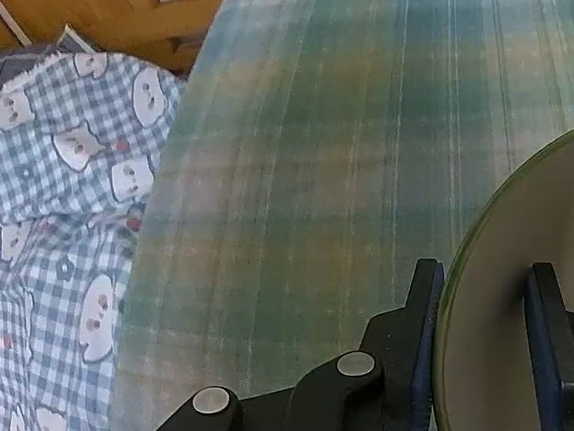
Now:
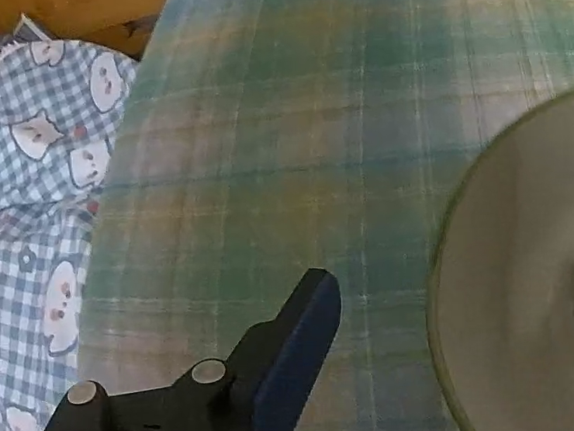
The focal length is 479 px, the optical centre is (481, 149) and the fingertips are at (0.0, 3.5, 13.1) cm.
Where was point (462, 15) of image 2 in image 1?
[499, 66]
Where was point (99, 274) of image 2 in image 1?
[138, 304]
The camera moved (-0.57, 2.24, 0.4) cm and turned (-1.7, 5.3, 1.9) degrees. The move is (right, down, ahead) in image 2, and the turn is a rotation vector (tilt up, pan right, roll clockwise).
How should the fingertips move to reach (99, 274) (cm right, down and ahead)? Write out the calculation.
Match in image 1: (138, 304)
Lens distortion: too large to triangulate
Estimated depth ≈ 19.2 cm
Right of the camera ≈ -20.8 cm
Down from the camera ≈ 6.8 cm
From the fingertips = (right, down, depth) - fingertips = (-20.8, 6.8, 19.2) - (0.0, 3.5, 13.1) = (-20.8, 3.3, 6.1) cm
Between the fingers? no
